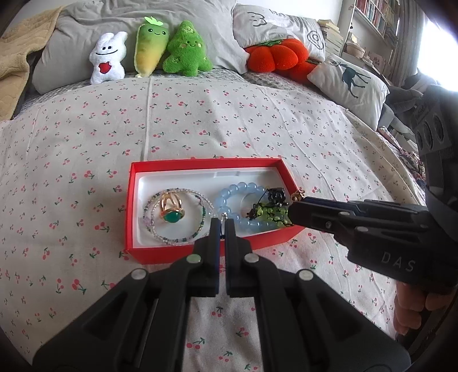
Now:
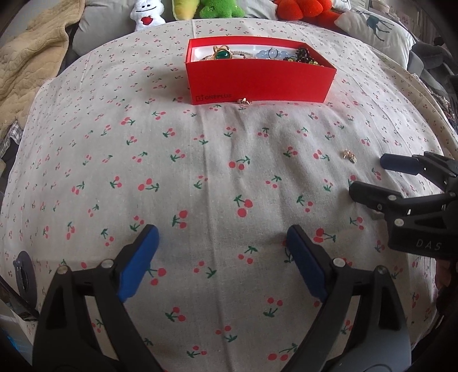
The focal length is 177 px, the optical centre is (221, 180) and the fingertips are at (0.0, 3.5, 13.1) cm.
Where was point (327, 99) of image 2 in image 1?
[291, 236]
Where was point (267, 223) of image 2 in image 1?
out of view
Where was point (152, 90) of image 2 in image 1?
[94, 232]
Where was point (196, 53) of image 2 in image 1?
[140, 189]
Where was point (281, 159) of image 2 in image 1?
[233, 337]
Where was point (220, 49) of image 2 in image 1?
[169, 208]
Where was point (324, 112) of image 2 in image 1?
[285, 265]
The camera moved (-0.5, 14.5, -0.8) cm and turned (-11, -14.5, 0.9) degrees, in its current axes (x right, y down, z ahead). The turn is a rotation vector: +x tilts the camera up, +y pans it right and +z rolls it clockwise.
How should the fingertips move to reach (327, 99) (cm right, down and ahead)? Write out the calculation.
Match in image 1: (291, 236)
Lens distortion: too large to triangulate
Depth by eye ≈ 19.6 cm
Right of the camera ≈ 14.8 cm
Down from the camera ≈ -11.3 cm
From the fingertips = (right, down, depth) - fingertips = (14.8, -11.3, 19.6) - (0.0, 3.5, 13.1) = (14.8, -14.8, 6.5) cm
Between the fingers? no
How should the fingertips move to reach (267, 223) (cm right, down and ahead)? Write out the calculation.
Match in image 1: out of view, so can't triangulate
Depth by eye ≈ 11.5 cm
Right of the camera ≈ 3.1 cm
Down from the camera ≈ 3.0 cm
From the fingertips = (right, down, depth) - fingertips = (3.1, 3.0, 11.5) - (0.0, 3.5, 13.1) = (3.1, -0.5, -1.6) cm
Between the fingers? maybe
